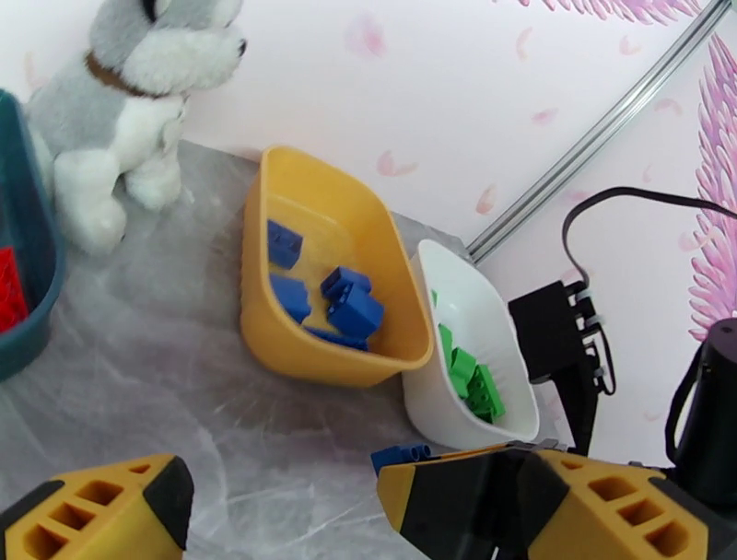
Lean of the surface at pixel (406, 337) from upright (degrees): 4
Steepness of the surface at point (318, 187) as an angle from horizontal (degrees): 84
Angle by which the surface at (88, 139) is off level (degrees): 73
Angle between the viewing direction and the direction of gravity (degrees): 58
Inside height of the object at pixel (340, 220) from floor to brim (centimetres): 6.2
